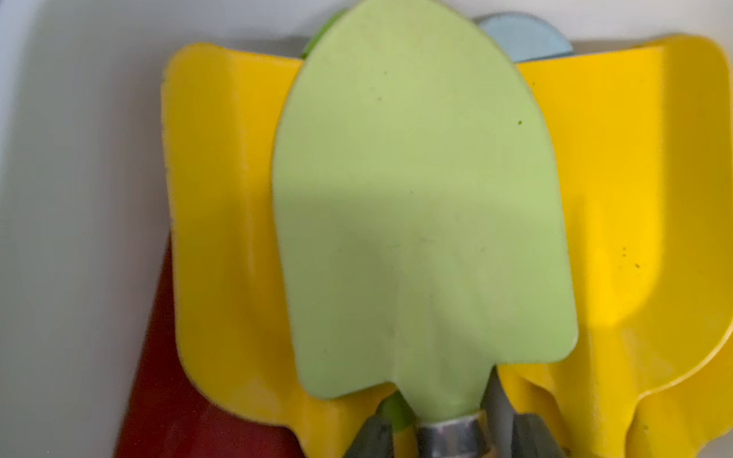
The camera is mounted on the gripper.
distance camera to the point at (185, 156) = 3.6 in.
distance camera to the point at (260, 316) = 3.8 in.
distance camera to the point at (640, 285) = 3.6 in.
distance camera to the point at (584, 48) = 3.9 in.
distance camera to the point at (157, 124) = 3.7 in.
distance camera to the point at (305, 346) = 3.7 in.
